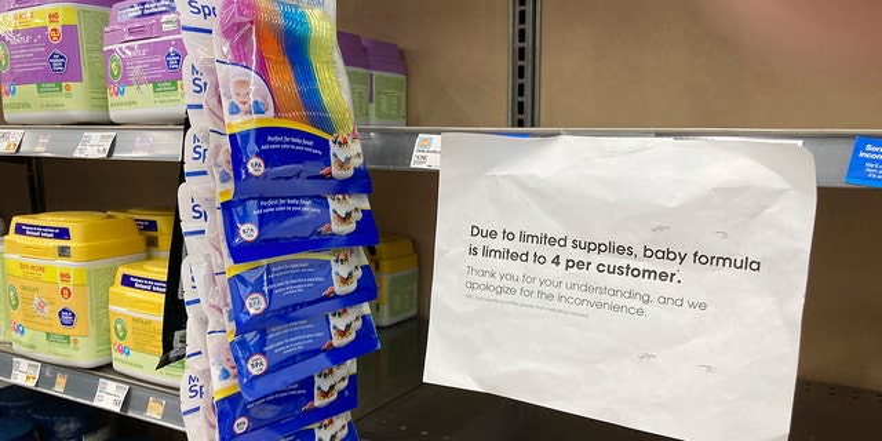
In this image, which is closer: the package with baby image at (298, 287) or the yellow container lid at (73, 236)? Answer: The package with baby image
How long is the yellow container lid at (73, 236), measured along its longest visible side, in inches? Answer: 6.0in
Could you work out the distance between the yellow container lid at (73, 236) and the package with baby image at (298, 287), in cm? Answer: 37.4cm
